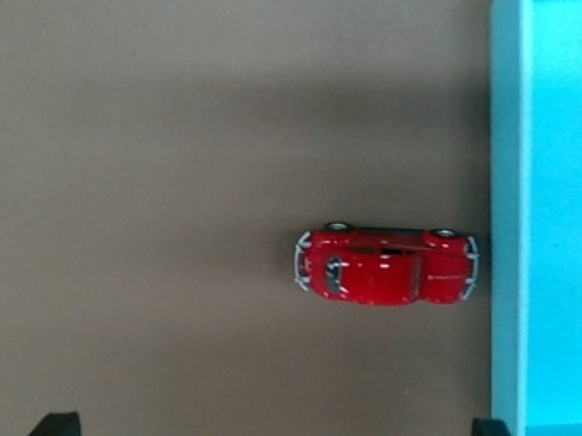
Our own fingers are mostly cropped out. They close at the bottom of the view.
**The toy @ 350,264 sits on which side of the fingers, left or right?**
Right

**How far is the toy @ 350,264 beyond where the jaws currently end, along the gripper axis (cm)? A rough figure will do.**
24 centimetres

